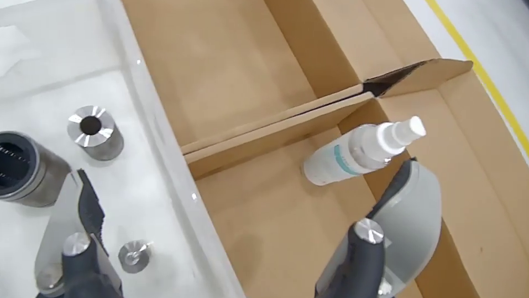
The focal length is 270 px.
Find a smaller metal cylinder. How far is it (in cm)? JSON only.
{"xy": [92, 127], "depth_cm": 23.6}
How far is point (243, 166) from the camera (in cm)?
29.4
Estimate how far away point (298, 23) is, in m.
0.324
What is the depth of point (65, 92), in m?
0.284
